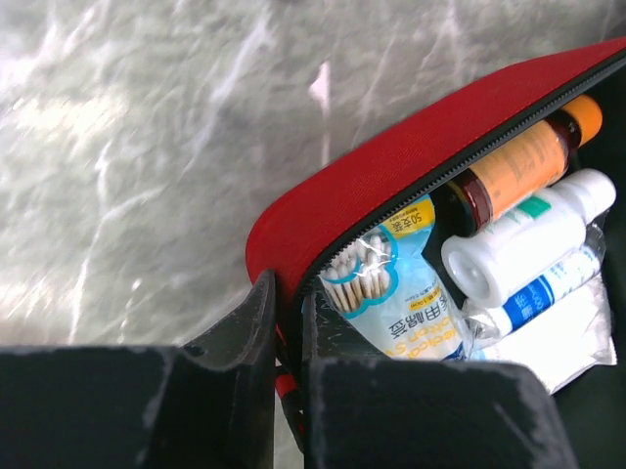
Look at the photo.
the spot at pixel (x=52, y=108) distance from viewpoint: 15.7 centimeters
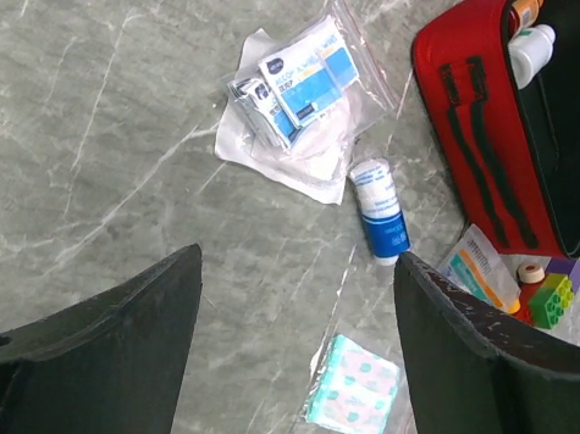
the spot at pixel (x=64, y=373) distance from viewpoint: 7.2 centimeters
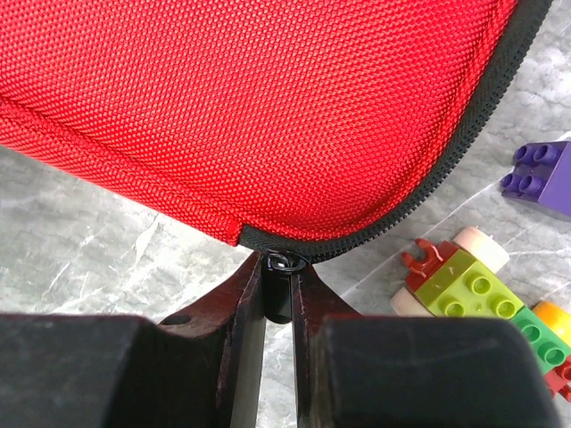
the spot at pixel (x=405, y=97) distance from viewpoint: 9.8 centimeters
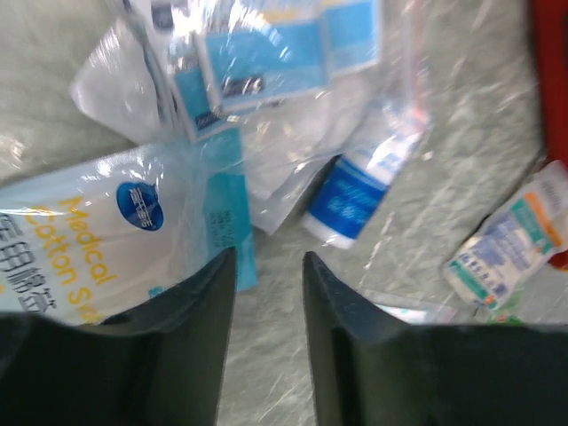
the spot at pixel (x=186, y=367) distance from viewpoint: 7.7 centimeters
